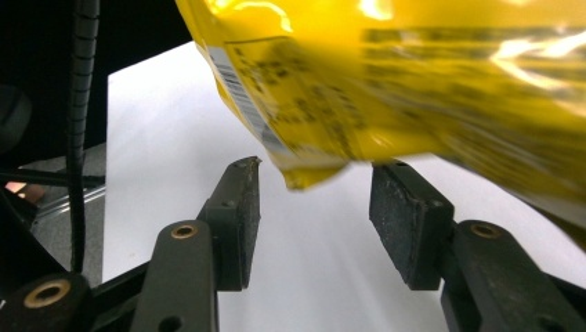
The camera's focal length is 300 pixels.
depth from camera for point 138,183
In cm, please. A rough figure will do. 23 cm.
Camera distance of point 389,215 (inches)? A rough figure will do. 4 in.
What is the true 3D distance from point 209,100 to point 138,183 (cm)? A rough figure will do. 10 cm.
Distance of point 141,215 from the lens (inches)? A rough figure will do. 8 in.
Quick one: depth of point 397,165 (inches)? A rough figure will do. 4 in.
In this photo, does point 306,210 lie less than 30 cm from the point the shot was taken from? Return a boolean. True
